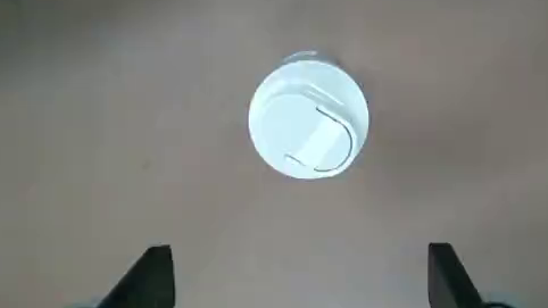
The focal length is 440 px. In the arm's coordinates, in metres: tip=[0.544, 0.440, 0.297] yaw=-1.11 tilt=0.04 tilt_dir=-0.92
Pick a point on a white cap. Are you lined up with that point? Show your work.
White cap: at (307, 119)
Spot straight below the gripper: (309, 117)
Gap right in the picture ≈ 0.001 m
Gap up in the picture ≈ 0.041 m
Picture right, in the arm's axes = (cos(yaw), sin(yaw)) = (cos(-1.11), sin(-1.11)) = (0.445, -0.896)
Picture up, in the arm's axes = (-sin(yaw), cos(yaw)) = (0.896, 0.445)
Move = gap right × picture right + gap up × picture up = 0.001 × (0.445, -0.896) + 0.041 × (0.896, 0.445) = (0.037, 0.017) m
Target = tip + move = (0.544, 0.440) + (0.037, 0.017) = (0.581, 0.457) m
Distance to move = √(0.037² + 0.017²) = 0.041 m
Lined up (within 0.02 m)? 0.041 ≥ 0.02, so no
